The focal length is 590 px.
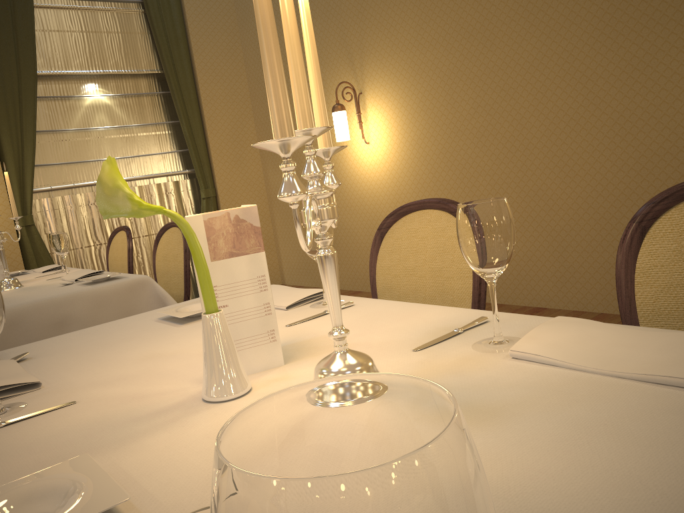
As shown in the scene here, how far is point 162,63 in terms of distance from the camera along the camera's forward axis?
18.5ft

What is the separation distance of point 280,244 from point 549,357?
555cm

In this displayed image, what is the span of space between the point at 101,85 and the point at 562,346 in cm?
555

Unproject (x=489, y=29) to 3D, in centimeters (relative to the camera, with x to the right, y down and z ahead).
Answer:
(95, -145, 379)

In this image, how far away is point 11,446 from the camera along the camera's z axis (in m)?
0.82

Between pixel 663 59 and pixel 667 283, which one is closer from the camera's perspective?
pixel 667 283

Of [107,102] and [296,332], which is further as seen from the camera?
[107,102]

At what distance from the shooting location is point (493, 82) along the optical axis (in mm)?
3847

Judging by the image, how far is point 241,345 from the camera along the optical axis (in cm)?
97

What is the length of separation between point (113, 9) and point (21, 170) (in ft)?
5.66

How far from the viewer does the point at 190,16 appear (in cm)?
575

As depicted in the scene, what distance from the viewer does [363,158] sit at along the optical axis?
498cm

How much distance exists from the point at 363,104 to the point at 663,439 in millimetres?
4508

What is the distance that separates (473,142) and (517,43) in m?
0.69

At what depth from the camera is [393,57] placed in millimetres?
4483

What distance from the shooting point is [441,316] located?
1.16 m

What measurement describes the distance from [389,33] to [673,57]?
6.84 feet

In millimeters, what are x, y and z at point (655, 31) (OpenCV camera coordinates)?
(1611, -1154, 3042)

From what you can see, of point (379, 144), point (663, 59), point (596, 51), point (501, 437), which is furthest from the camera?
point (379, 144)

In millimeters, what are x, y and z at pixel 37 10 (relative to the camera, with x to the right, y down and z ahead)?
(-2589, -2090, 5030)

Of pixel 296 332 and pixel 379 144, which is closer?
pixel 296 332

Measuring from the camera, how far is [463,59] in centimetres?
399

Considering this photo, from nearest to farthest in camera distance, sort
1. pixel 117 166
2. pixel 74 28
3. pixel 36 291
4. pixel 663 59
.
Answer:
pixel 117 166 → pixel 36 291 → pixel 663 59 → pixel 74 28
